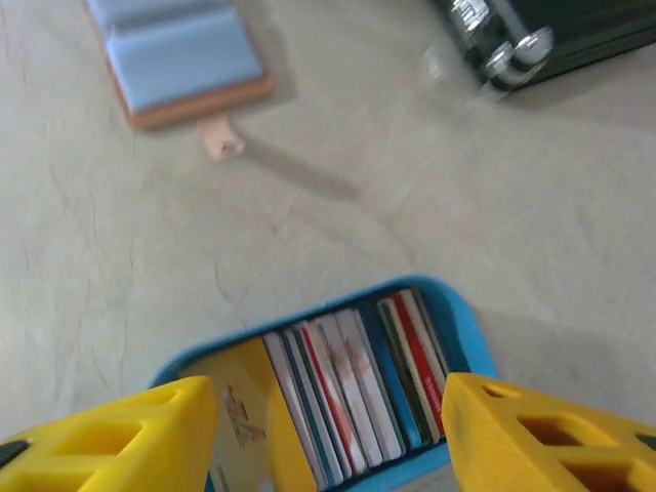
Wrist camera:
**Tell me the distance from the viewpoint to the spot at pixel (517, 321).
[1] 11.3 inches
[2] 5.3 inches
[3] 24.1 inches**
1

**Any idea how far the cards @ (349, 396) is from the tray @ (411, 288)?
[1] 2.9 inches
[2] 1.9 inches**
1

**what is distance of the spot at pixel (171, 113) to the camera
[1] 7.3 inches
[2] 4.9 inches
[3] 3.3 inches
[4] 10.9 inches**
4

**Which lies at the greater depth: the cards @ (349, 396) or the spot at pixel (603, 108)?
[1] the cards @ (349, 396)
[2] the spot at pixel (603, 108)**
2

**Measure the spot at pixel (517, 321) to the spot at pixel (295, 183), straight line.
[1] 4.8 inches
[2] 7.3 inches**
2

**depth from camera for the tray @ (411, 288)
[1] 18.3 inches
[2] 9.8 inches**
2

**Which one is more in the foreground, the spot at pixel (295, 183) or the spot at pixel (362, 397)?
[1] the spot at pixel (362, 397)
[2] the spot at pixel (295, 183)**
1

